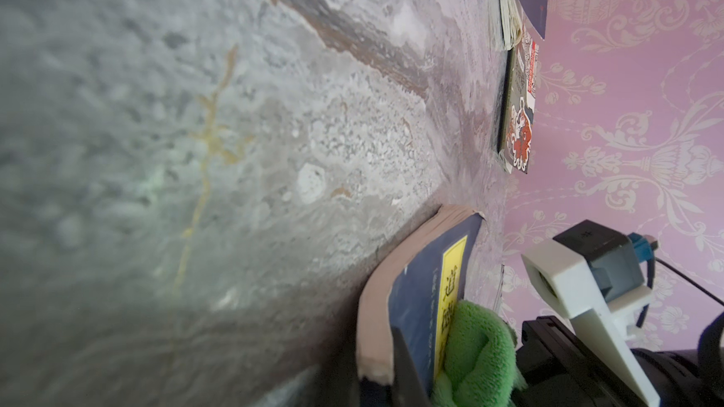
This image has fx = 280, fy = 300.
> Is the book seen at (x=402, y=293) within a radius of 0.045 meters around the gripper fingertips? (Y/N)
Y
